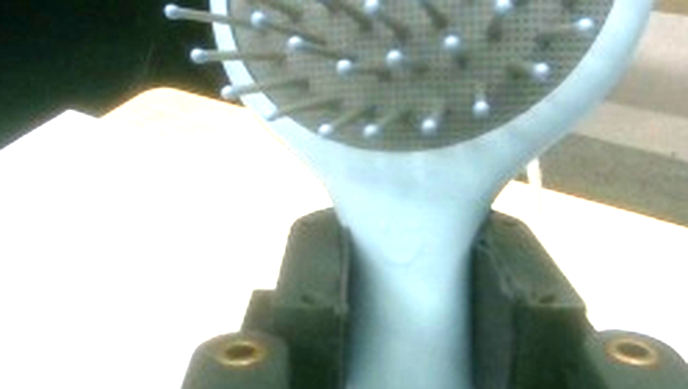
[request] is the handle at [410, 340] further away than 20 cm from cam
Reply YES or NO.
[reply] NO
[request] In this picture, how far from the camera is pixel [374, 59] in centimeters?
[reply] 8.7 cm
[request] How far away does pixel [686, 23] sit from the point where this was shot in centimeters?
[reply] 207.6 cm
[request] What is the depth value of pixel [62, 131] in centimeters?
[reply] 52.2 cm
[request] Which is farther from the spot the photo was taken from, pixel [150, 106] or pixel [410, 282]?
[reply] pixel [150, 106]
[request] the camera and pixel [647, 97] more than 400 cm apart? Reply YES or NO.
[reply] NO
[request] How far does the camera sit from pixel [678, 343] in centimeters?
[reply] 30.2 cm
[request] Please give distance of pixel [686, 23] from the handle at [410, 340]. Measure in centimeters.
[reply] 239.0 cm
